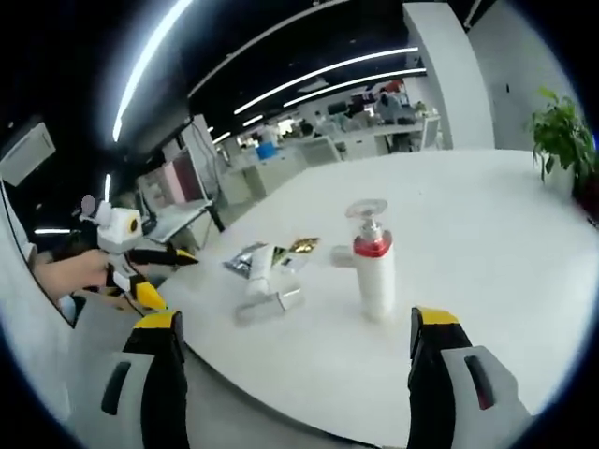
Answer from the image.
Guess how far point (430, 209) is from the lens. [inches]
It's about 16.7in away.
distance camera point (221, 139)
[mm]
About 4782mm.
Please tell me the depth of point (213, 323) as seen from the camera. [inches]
Somewhere near 13.2in.
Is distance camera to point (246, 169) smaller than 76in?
no
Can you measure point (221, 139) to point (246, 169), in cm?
Roughly 214.2cm.
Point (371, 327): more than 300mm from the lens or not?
no
